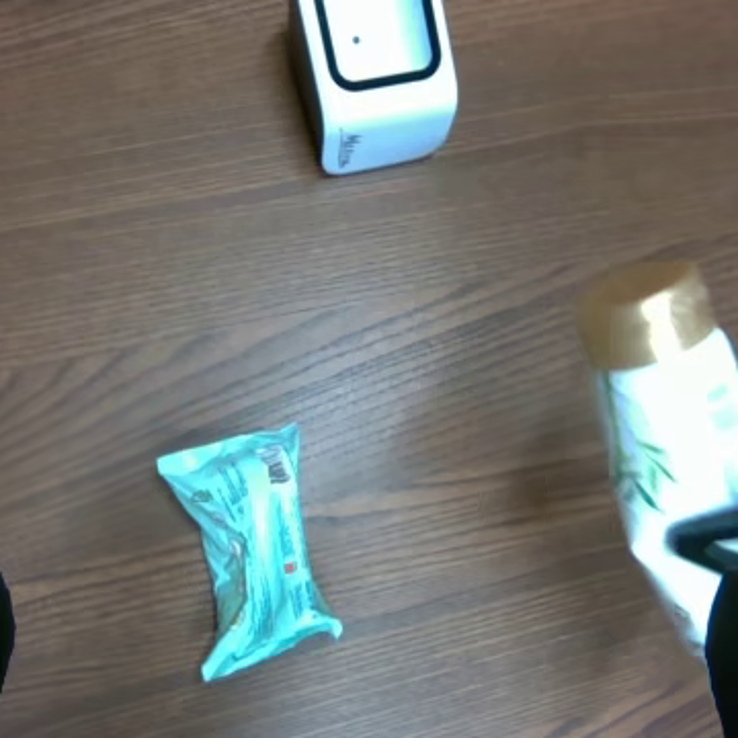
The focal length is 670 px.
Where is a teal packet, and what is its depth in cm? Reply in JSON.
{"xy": [234, 474], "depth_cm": 37.9}
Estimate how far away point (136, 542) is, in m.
0.391
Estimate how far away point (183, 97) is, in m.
0.452
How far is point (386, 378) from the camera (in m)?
0.433
